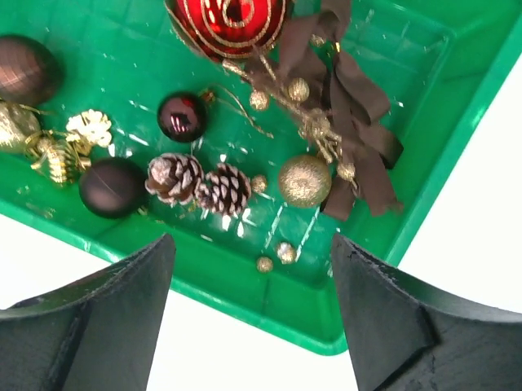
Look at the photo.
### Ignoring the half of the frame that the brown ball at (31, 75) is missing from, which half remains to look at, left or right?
left

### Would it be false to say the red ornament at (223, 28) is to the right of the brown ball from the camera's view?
no

